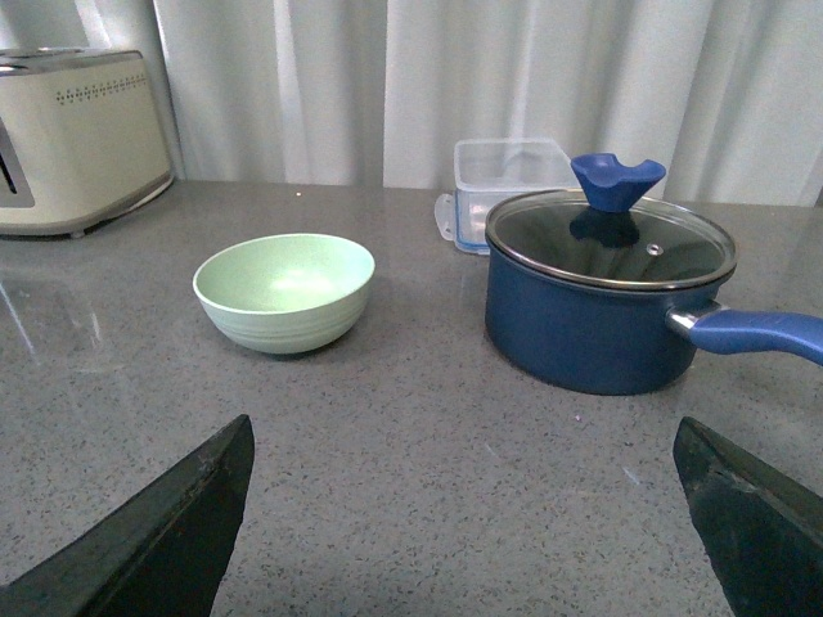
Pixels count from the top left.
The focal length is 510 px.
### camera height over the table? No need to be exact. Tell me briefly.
It's 228 millimeters up.

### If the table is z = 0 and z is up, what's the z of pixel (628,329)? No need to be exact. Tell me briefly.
It's 59 millimeters up.

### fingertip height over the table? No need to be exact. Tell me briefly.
The drop is 157 millimeters.

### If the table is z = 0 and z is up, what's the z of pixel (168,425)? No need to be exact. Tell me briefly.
It's 0 millimeters up.

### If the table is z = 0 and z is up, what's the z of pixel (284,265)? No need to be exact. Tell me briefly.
It's 36 millimeters up.

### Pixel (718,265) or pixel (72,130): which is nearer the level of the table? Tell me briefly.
It's pixel (718,265).

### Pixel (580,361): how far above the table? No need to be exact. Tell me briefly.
It's 28 millimeters up.

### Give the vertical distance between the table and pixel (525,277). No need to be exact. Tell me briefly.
It's 78 millimeters up.

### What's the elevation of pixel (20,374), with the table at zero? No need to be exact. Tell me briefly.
Its height is 0 millimeters.

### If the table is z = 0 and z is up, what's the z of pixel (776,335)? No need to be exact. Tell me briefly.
It's 87 millimeters up.

